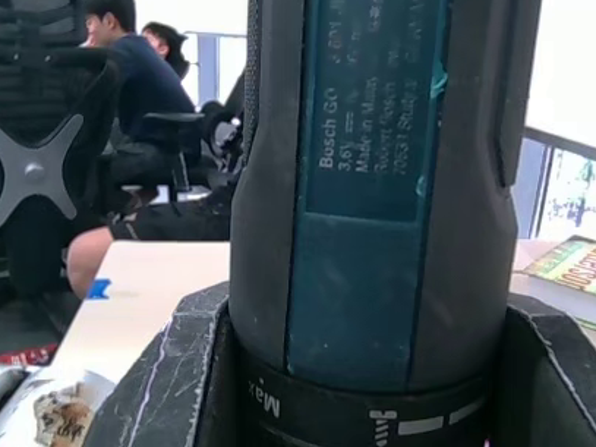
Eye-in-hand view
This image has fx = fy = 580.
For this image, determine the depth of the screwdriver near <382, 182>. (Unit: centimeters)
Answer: 6.3
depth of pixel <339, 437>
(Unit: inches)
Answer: 2.8
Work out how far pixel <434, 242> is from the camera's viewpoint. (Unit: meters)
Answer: 0.064
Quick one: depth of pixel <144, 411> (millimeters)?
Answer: 62
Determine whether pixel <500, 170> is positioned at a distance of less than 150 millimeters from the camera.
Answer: yes
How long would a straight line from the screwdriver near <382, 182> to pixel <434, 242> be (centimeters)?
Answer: 0.9
